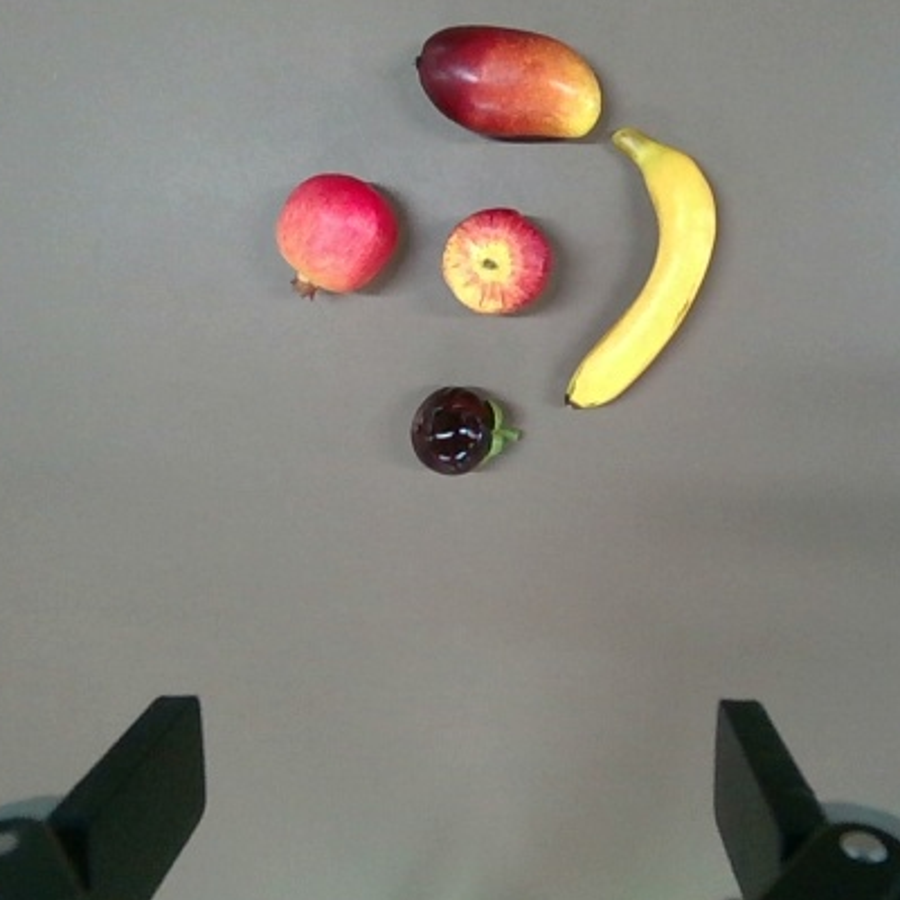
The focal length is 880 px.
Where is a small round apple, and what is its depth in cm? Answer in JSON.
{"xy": [498, 250], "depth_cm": 56.2}
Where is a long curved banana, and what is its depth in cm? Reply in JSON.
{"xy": [682, 203], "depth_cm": 56.8}
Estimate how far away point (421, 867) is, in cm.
72.0
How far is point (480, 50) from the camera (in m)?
0.548
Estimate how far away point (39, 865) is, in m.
0.100
